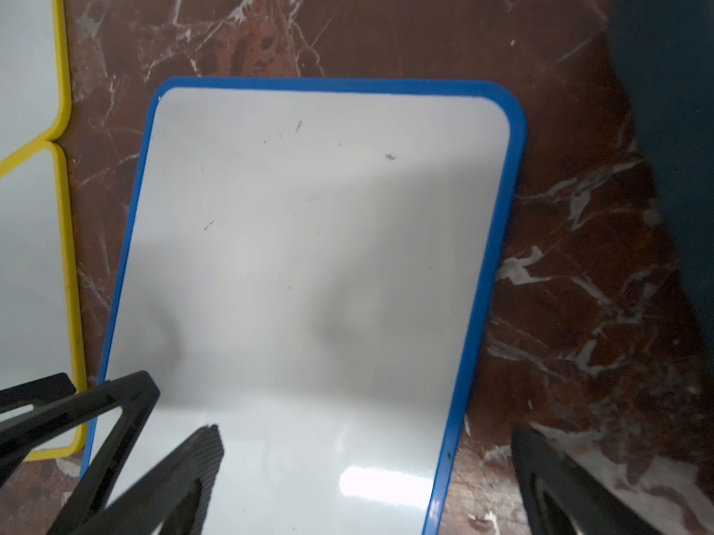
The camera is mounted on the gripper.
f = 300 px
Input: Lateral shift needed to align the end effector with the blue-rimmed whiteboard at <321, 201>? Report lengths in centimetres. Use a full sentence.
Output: To be in line with the blue-rimmed whiteboard at <321, 201>, the fingertips should slide 2.2 centimetres to the left.
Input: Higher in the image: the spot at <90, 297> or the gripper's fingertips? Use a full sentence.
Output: In the image, the spot at <90, 297> appears higher than the gripper's fingertips.
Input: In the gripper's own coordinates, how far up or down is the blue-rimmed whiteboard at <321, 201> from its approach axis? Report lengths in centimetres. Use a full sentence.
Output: The TCP, moving up or down in the gripper's own frame to center on the blue-rimmed whiteboard at <321, 201>, needs to go 5.0 centimetres up.
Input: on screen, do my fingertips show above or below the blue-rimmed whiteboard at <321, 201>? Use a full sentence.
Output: The fingertips appear below the blue-rimmed whiteboard at <321, 201> in the picture.
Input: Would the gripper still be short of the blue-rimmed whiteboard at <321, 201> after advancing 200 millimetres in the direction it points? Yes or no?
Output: No.
